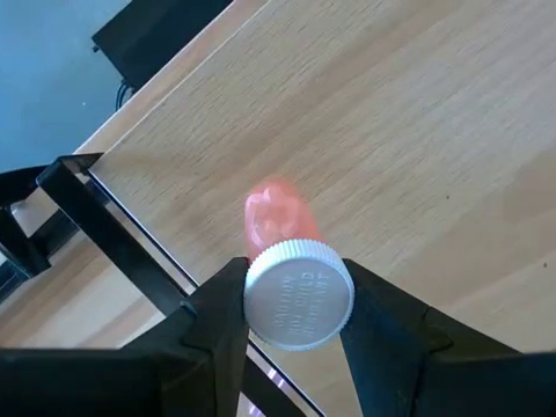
**Distance of the white ribbed cap at (285,261) from the lens?
A. 44 millimetres
B. 80 millimetres
C. 13 millimetres
D. 24 millimetres**
B

**How far off is pixel (74,38) from the white ribbed cap at (285,261)?
A. 645 millimetres
B. 1261 millimetres
C. 330 millimetres
D. 169 millimetres**
B

**Say the depth of pixel (26,322).
A. 463 millimetres
B. 315 millimetres
C. 681 millimetres
D. 214 millimetres**
B

**Tell me the distance from the viewpoint to pixel (74,38).
A. 307 millimetres
B. 165 millimetres
C. 1069 millimetres
D. 573 millimetres**
C

**depth from camera for pixel (330,277)
A. 82 millimetres
B. 40 millimetres
C. 169 millimetres
D. 347 millimetres**
A

**Could you work out the distance between pixel (330,277) and pixel (26,322)?
A. 338 millimetres
B. 725 millimetres**
A

**Estimate how far pixel (455,185) lies from pixel (21,100) in the physical scene.
A. 722 millimetres
B. 1307 millimetres**
B

**I want to know how far pixel (410,299) is from the camera.
A. 291 millimetres
B. 42 millimetres
C. 79 millimetres
D. 152 millimetres**
C

